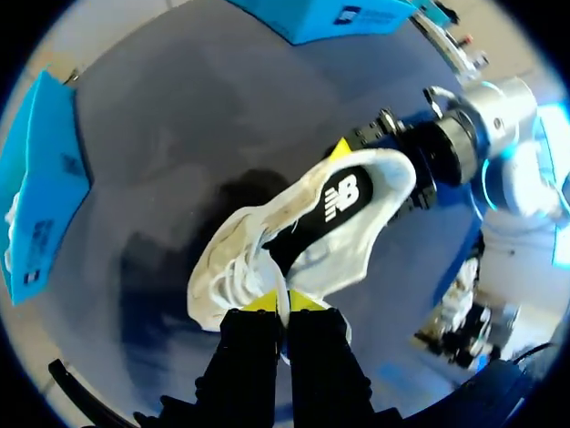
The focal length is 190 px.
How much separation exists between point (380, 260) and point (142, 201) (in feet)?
1.196

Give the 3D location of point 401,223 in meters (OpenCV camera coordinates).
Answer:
(0.197, 0.016, 0.285)

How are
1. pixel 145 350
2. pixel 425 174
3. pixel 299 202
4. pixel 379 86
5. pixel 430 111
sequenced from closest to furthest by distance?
pixel 299 202, pixel 425 174, pixel 145 350, pixel 379 86, pixel 430 111

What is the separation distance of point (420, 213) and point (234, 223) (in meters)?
0.321

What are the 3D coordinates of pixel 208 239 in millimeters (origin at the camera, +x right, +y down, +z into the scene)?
(-97, 31, 227)

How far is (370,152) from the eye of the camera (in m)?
0.167

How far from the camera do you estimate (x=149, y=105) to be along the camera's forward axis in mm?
201

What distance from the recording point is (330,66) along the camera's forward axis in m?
0.255

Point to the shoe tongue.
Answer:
(284, 290)

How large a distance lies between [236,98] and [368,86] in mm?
234

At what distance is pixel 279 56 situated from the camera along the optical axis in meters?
0.238

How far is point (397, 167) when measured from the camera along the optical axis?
0.156 metres

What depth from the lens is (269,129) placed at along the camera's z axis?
23.9 centimetres

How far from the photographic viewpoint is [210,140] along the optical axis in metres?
0.224

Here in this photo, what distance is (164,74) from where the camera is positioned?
0.202m

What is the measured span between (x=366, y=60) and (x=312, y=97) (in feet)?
0.607

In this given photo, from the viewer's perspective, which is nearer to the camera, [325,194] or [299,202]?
[299,202]

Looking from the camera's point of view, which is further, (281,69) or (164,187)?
(281,69)
